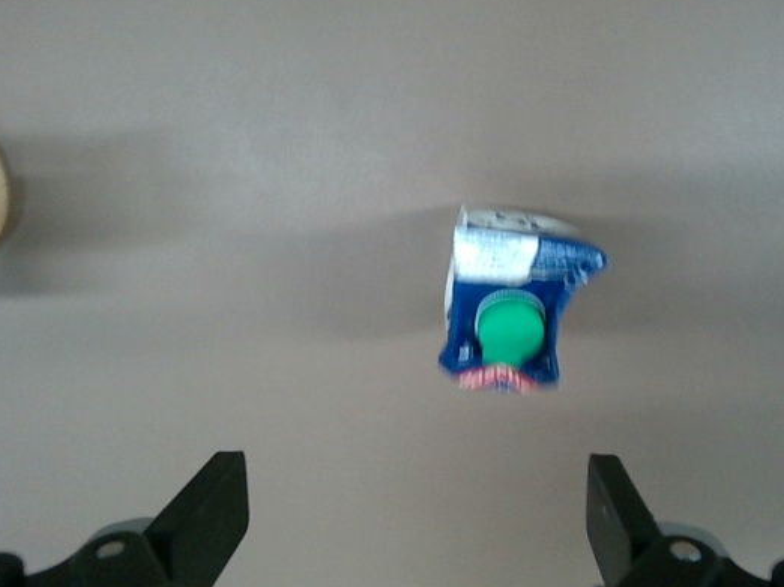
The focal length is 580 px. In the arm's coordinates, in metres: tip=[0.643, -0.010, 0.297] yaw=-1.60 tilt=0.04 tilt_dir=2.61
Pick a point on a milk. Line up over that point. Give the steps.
Milk: at (503, 316)
Going straight down, the gripper lands at: (437, 370)
Offset right in the picture ≈ 0.031 m
Offset up in the picture ≈ 0.030 m
Picture right, in the arm's axes = (cos(yaw), sin(yaw)) = (cos(-1.60), sin(-1.60)) = (-0.029, -1.000)
Picture up, in the arm's axes = (-sin(yaw), cos(yaw)) = (1.000, -0.029)
Move = offset right * picture right + offset up * picture up = 0.031 * (-0.029, -1.000) + 0.030 * (1.000, -0.029) = (0.029, -0.032) m
New position = tip + move = (0.643, -0.010) + (0.029, -0.032) = (0.672, -0.042) m
Distance to move = sqrt(0.029^2 + (-0.032)^2) = 0.043 m
Lined up to begin with (within 0.02 m)? 0.043 >= 0.02, so no
